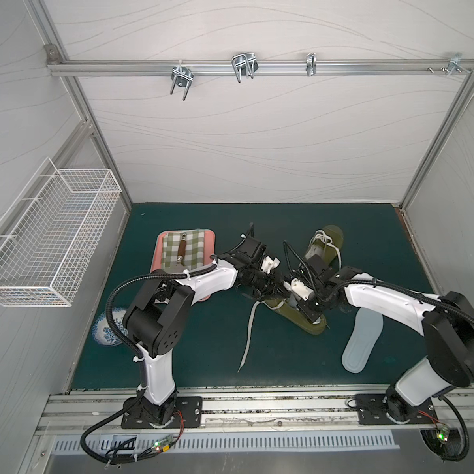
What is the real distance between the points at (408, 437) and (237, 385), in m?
0.452
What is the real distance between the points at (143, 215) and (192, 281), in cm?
74.7
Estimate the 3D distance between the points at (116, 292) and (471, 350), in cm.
58.4
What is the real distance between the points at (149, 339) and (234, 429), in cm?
41.4
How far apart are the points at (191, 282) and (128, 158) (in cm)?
73.0
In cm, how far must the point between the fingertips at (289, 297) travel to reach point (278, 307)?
4.7
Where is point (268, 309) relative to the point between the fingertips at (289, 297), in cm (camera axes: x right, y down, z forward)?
-6.4, 4.4, 2.8
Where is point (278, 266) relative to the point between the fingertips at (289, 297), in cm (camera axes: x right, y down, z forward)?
-3.2, -9.3, 1.6
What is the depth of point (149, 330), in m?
0.496
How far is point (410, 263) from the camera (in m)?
1.076
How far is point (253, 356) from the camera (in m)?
0.848
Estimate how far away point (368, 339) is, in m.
0.866
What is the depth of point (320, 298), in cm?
73.5
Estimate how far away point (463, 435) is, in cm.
71.9
